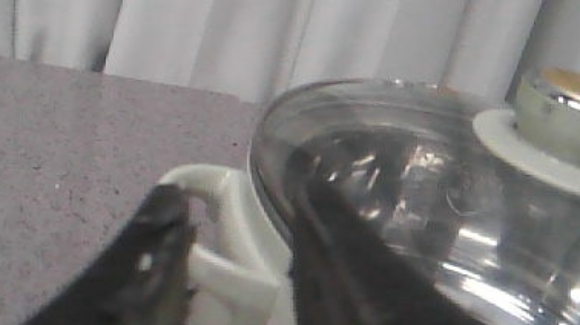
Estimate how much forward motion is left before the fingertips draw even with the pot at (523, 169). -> About 14.2 centimeters.
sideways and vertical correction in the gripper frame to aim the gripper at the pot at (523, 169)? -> Right 10.4 centimeters; down 6.2 centimeters.
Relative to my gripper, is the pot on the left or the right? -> right
